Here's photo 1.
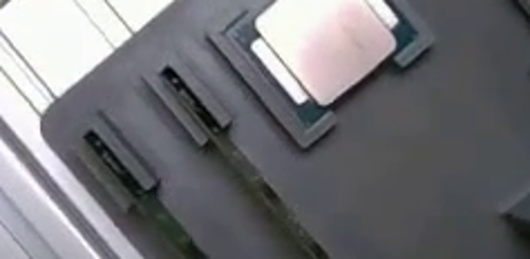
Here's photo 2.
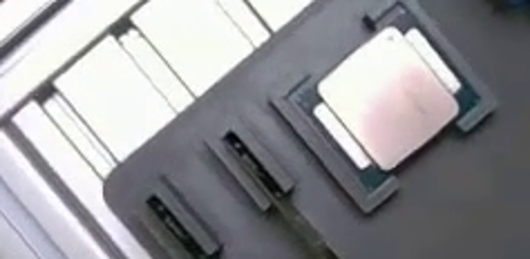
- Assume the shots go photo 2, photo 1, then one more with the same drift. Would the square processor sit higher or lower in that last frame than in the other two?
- higher
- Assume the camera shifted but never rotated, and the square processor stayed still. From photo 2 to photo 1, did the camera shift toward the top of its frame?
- no
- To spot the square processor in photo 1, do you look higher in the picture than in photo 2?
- yes
